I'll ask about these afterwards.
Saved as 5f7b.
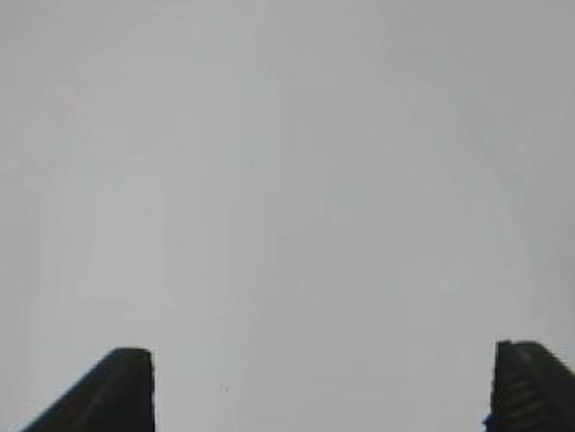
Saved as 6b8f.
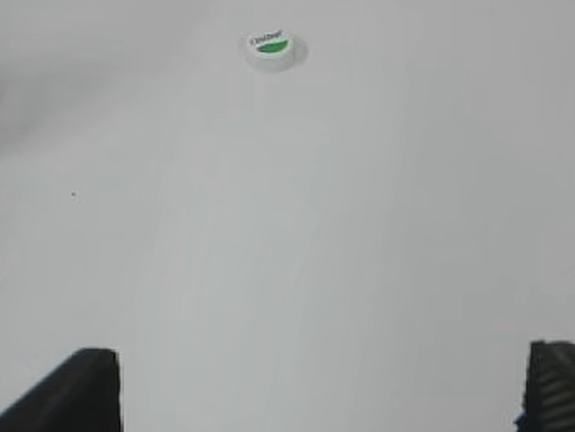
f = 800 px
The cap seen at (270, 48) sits 51 cm from the camera.
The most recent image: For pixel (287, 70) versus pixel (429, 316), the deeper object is pixel (287, 70).
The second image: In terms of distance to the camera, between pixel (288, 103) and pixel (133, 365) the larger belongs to pixel (288, 103).
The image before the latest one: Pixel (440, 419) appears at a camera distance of 37 cm.
